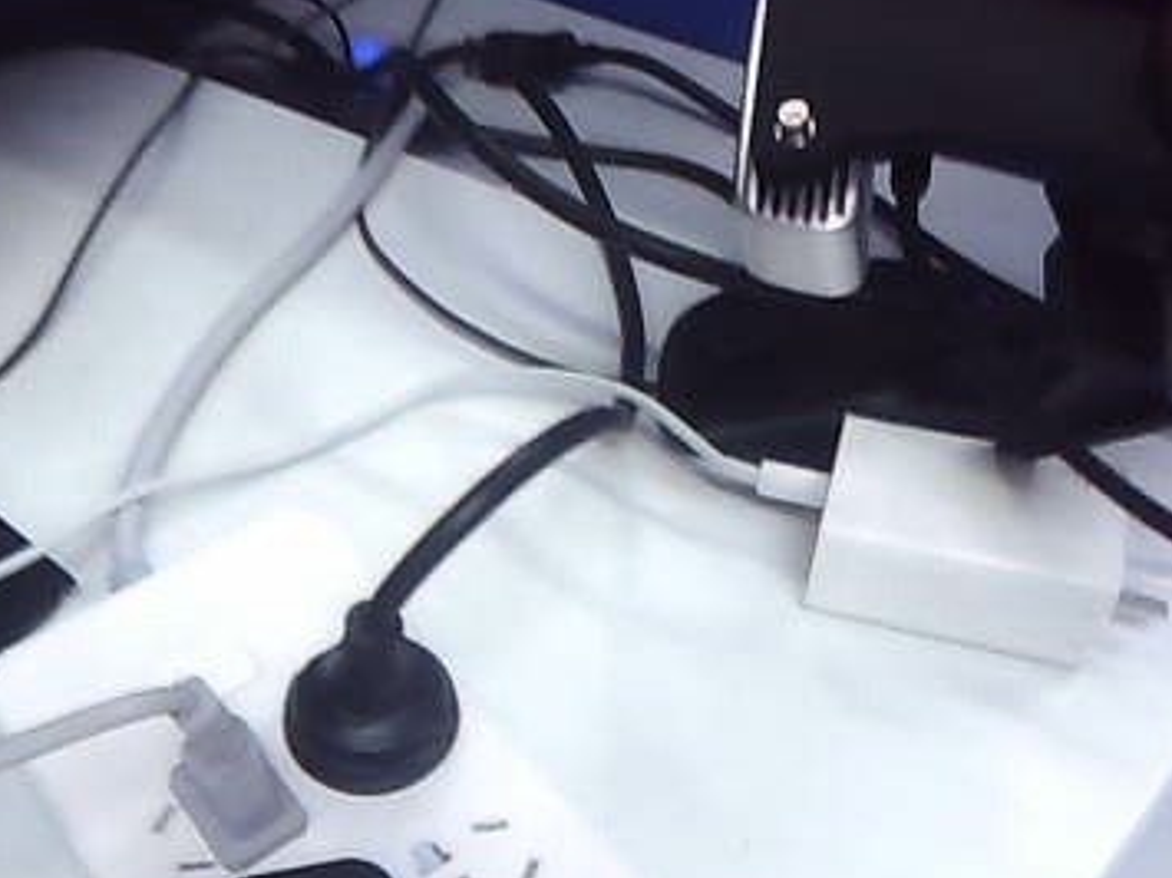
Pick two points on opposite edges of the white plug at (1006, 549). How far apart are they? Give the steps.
True span ≈ 6.9 cm
Edge pixels: (822, 509), (1125, 575)
Span in pixels = √((1125 - 822)² + (575 - 509)²) = 310 px
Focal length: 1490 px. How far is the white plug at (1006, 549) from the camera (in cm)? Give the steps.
Distance = focal length × true span / span in pixels = 1490 × 6.9 / 310 = 33.2 cm
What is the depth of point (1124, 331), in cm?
27.4
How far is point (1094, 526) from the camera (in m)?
0.36
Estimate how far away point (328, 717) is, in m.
0.32
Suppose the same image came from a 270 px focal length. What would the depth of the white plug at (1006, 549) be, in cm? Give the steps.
Distance = focal length × true span / span in pixels = 270 × 6.9 / 310 = 6.0 cm
